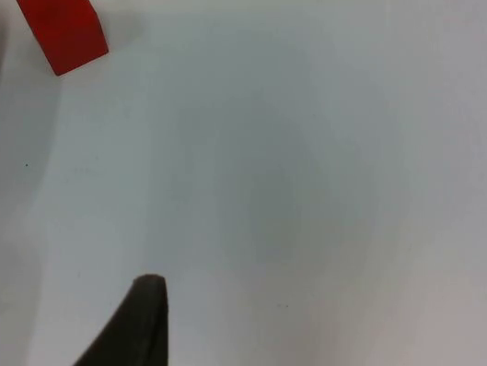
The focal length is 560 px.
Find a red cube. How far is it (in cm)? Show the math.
Position in the image: (63, 23)
Edges: (36, 37), (94, 9)
Apparent size = √((94 - 36)² + (37 - 9)²) = 64 px
Actual size ≈ 4.8 cm
Depth = focal length × actual size / apparent size = 560 × 4.8 / 64 = 42.0 cm
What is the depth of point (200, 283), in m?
0.393
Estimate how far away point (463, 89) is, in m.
0.448
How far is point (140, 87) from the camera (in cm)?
45.6
